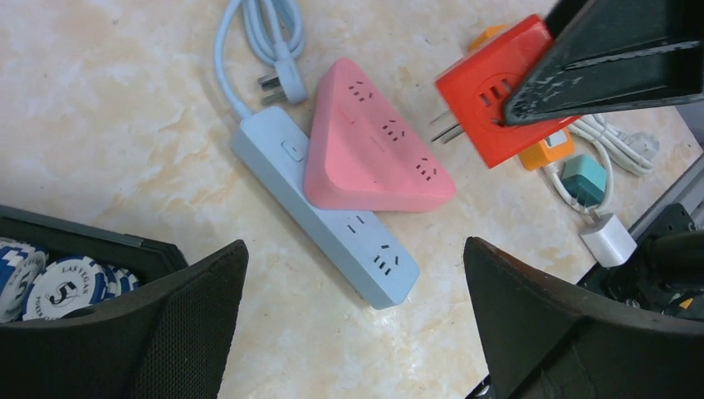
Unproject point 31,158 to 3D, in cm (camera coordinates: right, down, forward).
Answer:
(-21.2, -2.7, 23.0)

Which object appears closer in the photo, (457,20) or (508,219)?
(508,219)

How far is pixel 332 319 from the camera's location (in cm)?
27.5

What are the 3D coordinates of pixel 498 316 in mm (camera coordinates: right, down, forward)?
(45, 37, 114)

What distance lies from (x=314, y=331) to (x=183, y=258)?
116 millimetres

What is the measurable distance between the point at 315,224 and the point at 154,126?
0.140 meters

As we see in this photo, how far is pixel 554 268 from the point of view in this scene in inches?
14.57

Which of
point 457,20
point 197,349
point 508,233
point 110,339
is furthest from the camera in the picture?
point 457,20

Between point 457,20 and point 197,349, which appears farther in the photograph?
point 457,20

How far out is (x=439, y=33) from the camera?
0.396m

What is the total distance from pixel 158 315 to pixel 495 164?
0.582 feet

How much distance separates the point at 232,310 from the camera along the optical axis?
5.01 inches

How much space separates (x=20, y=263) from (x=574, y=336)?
219 millimetres

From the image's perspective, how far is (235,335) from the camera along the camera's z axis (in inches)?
9.75

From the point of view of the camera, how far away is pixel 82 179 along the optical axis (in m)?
0.238

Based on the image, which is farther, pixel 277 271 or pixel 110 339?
pixel 277 271

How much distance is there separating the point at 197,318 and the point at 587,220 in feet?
1.380

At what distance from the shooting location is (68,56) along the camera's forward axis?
0.254 meters

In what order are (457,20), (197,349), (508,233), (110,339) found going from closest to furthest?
1. (110,339)
2. (197,349)
3. (508,233)
4. (457,20)

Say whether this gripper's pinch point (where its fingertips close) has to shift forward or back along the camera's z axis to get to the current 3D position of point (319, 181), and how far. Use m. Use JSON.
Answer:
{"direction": "forward", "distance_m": 0.088}

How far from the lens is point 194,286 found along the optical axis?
0.314ft

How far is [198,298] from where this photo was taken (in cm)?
9.9

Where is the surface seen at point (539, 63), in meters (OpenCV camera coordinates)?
(0.088, -0.066, 0.173)

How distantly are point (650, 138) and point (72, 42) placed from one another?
58.7 centimetres

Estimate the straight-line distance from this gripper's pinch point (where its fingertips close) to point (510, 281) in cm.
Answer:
6.3

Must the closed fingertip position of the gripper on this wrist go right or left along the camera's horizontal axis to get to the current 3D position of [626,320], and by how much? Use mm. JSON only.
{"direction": "right", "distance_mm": 51}

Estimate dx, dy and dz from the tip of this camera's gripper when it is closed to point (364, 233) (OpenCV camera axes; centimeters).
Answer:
(0.5, 0.6, 11.8)
